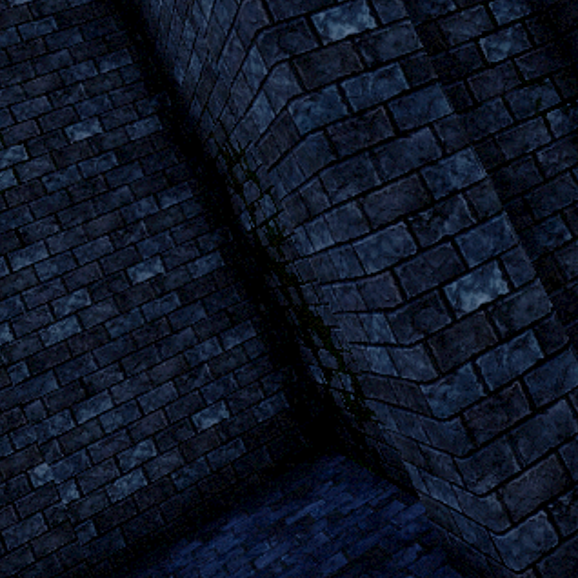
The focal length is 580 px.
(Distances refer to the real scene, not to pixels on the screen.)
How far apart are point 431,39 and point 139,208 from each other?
3411 mm

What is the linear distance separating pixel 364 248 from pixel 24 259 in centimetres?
385

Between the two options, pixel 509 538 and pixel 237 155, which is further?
pixel 237 155

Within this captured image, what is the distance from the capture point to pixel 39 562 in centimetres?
531

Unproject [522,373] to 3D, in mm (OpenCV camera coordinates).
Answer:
(1119, 387, 2992)

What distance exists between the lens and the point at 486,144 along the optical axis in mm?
3365

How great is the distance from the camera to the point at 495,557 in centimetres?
306

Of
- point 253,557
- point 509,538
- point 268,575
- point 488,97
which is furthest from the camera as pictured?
point 253,557

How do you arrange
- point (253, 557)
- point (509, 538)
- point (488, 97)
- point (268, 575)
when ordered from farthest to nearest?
point (253, 557) → point (268, 575) → point (488, 97) → point (509, 538)

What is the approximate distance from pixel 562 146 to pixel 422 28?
1092 millimetres

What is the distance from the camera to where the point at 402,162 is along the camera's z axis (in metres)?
2.88

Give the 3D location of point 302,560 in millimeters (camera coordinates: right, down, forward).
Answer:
(73, 1843, 4305)

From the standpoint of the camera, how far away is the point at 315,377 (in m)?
5.63

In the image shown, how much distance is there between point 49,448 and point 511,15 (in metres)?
5.08

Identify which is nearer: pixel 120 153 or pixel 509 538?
pixel 509 538

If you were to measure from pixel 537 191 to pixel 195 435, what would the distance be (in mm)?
3834

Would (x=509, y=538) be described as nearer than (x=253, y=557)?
Yes

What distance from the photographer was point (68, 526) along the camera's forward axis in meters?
5.39

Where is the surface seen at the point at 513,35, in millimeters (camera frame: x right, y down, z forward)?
(1352, -1546, 3472)

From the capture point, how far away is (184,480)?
5714 millimetres

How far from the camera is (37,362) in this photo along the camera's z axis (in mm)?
5365

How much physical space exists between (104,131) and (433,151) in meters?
3.86

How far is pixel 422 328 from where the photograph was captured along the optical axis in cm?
285
